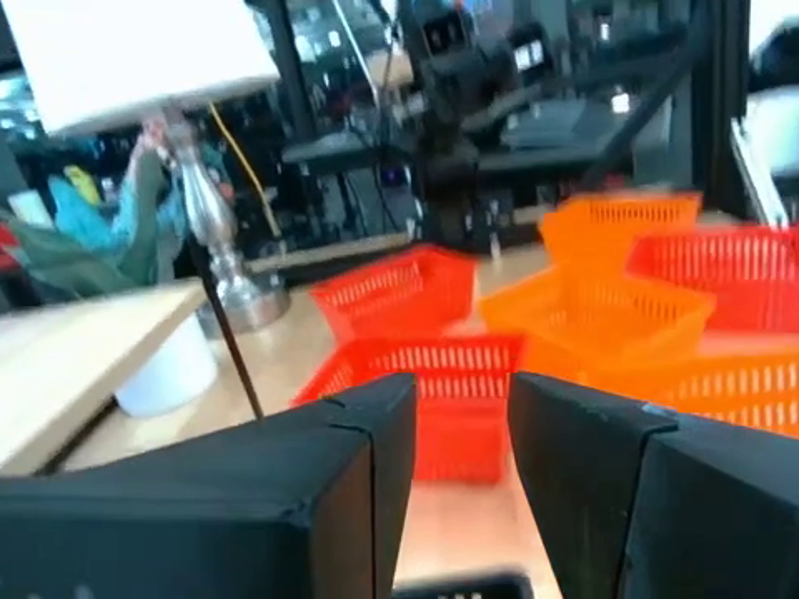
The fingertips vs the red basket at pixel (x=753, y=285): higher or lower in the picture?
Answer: lower
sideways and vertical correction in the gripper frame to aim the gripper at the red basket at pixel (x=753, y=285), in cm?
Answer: 25.3 centimeters to the right and 7.3 centimeters down
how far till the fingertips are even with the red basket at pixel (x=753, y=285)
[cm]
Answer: 30.3 centimeters
